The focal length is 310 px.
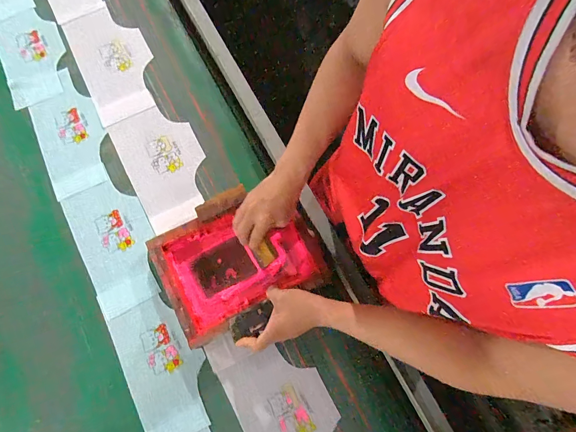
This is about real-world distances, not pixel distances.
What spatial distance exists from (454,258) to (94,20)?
32.96 inches

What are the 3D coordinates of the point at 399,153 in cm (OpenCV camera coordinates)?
(10.9, -6.1, 30.9)

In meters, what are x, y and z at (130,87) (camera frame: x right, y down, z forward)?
(-0.330, -0.271, 0.662)

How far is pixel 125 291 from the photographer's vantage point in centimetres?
56.8

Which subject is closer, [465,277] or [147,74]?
[465,277]

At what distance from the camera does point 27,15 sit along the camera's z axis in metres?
0.691

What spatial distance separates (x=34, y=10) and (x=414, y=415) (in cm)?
112.5

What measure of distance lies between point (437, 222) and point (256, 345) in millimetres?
325

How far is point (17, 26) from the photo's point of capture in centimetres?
68.7

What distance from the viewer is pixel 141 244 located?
0.584m

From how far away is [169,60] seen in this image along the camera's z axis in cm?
69.1

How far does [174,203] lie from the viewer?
0.599m

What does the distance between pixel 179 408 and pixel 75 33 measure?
78.4 centimetres

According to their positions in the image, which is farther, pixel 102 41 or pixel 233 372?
pixel 102 41

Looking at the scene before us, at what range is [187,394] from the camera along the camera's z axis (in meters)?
0.532

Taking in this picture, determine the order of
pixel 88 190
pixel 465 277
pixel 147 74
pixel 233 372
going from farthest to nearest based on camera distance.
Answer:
pixel 147 74 > pixel 88 190 > pixel 233 372 > pixel 465 277

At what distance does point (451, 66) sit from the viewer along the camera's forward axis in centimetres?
22.8

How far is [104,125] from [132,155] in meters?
0.088

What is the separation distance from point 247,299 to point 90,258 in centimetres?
30.0

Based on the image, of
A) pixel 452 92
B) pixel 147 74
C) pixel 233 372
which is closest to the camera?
pixel 452 92

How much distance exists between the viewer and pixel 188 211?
0.591 m

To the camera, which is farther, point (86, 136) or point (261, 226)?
point (86, 136)

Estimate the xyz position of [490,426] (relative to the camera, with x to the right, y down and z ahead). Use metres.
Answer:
(0.338, 0.351, 0.525)
